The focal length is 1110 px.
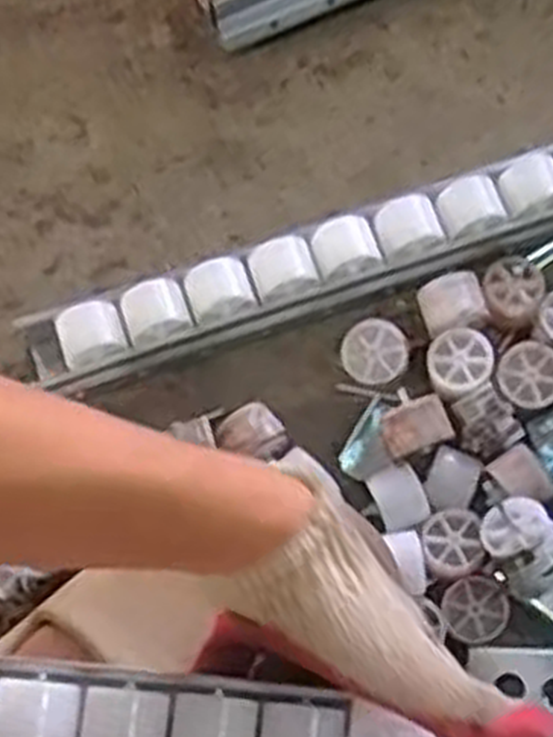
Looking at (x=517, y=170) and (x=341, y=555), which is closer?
(x=341, y=555)

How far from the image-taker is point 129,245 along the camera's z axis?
2.142 ft

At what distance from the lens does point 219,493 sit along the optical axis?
35.5cm

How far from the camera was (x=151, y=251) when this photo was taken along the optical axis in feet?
2.132

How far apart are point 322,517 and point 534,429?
0.756 feet

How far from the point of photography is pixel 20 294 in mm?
650

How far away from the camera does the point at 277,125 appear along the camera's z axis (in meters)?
0.665

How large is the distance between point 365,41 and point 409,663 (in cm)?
42.1

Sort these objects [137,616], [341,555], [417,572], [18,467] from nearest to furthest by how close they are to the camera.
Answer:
[18,467] < [341,555] < [137,616] < [417,572]

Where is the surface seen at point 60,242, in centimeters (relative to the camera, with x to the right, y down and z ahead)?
(-12.4, -7.1, 65.5)

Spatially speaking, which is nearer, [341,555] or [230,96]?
[341,555]

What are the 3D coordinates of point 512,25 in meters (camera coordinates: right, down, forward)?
(0.141, -0.202, 0.679)

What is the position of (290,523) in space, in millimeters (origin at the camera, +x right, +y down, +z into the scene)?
(5, 52, 368)

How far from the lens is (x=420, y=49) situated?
0.683m

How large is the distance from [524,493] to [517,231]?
0.476ft

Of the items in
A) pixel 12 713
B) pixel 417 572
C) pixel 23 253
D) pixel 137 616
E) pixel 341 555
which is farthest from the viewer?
pixel 23 253

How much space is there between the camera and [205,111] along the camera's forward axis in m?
0.669

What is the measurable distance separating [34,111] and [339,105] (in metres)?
0.181

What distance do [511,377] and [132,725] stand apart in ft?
0.915

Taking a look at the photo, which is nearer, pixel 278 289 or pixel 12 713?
pixel 12 713

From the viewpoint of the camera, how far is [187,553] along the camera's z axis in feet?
1.180

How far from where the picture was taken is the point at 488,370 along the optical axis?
59.0cm
